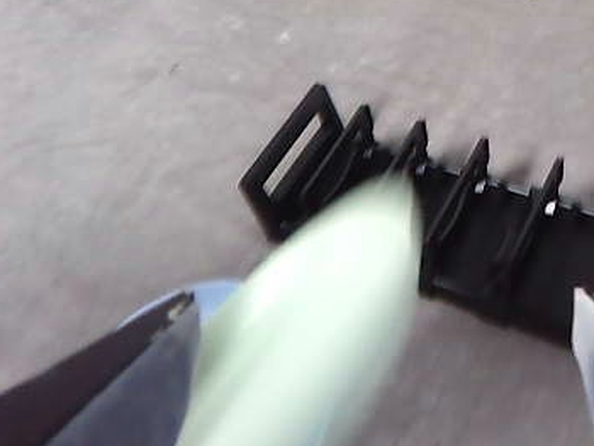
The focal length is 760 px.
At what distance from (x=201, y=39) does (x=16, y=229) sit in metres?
0.266

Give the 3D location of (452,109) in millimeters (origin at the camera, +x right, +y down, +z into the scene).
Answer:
(141, -104, 682)

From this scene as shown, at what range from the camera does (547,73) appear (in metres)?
0.673

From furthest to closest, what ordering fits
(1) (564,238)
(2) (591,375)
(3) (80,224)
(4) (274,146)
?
(3) (80,224) → (4) (274,146) → (1) (564,238) → (2) (591,375)

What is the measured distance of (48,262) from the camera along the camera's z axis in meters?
0.713

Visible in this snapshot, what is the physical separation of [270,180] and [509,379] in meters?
0.263

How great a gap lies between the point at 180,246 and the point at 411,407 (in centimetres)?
25.3

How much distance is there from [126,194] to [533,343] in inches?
15.55

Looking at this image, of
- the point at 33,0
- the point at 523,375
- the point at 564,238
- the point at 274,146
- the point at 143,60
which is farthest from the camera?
the point at 33,0

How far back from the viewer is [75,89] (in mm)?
837

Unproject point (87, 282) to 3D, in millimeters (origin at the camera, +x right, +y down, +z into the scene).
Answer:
(-175, 49, 688)

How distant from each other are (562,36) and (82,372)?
0.682 metres

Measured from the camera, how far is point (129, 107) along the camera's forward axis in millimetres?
800

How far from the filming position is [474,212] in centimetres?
60.2

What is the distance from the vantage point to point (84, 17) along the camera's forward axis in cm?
90.8

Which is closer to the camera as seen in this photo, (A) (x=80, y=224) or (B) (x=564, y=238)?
(B) (x=564, y=238)

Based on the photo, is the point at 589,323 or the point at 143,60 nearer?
the point at 589,323

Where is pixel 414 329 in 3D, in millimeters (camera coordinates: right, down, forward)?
(88, 80, 571)

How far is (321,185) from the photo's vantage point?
0.643 meters

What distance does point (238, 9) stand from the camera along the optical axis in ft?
2.778

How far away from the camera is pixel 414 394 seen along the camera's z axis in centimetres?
54.4

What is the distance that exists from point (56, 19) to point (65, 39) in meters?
0.043
